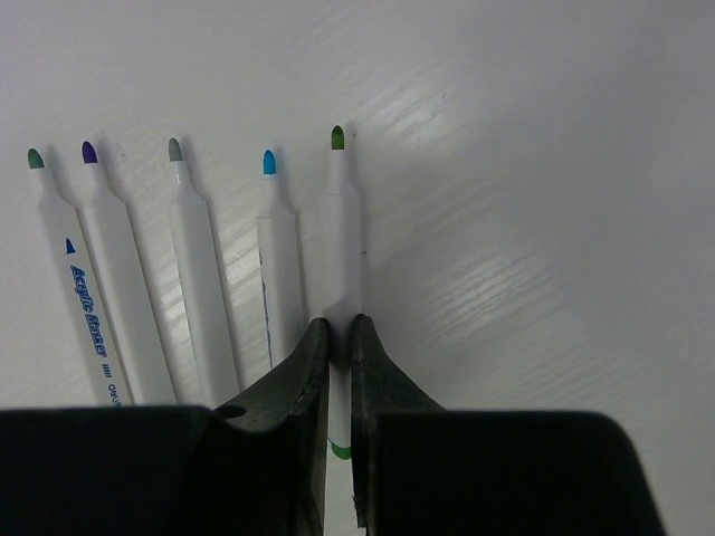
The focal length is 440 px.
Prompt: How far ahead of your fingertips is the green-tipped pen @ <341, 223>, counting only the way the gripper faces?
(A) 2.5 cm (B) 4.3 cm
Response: (A)

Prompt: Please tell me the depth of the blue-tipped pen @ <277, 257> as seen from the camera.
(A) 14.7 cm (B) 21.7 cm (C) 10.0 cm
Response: (A)

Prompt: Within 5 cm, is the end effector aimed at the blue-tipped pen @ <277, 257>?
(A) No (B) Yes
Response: (B)

